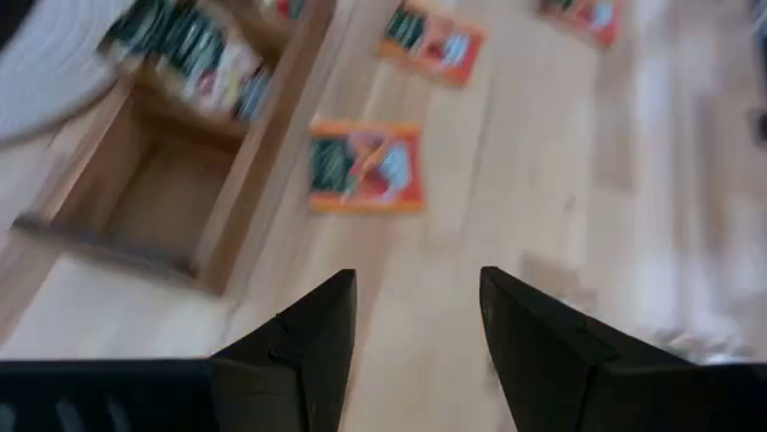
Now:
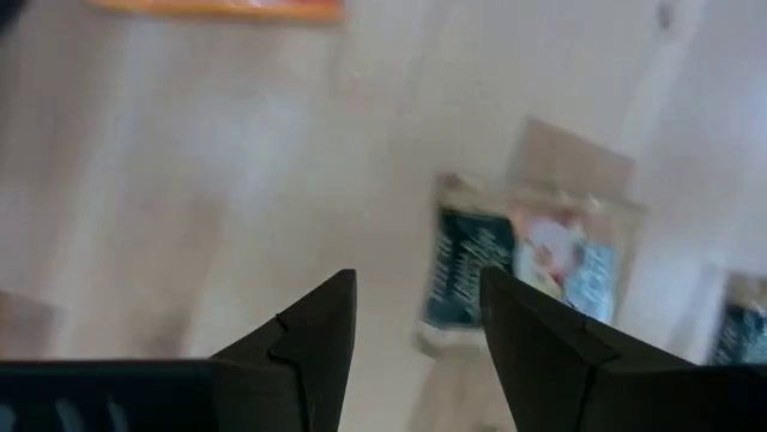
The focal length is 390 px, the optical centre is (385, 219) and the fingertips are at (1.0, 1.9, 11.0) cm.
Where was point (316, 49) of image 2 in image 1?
[413, 227]
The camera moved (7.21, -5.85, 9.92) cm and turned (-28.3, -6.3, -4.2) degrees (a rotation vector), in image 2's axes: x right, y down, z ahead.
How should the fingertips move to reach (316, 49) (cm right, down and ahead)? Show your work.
Match in image 1: (413, 227)
Lens distortion: small
Without the rotation = (413, 227) rotated by (28.3, 6.3, 4.2) degrees = (471, 22)
Disparity in x = 471 - 316 = 155 px
Pixels from centre = 471 - 385 = 86 px
Depth = (focal length · move right - pixels from centre · move ahead) / disparity = (390 · 7.21 - 86 · 9.92) / 155 = (2811.9 - 853.12) / 155 = 1958.78 / 155 = 12.6 cm
Right of the camera = (x - centre x) · depth / focal length = (316 - 385) · 12.6 / 390 = -2.2 cm
Down from the camera = (y - centre y) · depth / focal length = (49 - 219) · 12.6 / 390 = -5.5 cm
From the fingertips = (right, down, depth) - fingertips = (-2.2, -5.5, 12.6) - (1.0, 1.9, 11.0) = (-3.2, -7.4, 1.6) cm
Would the fingertips close on that exact spot? no
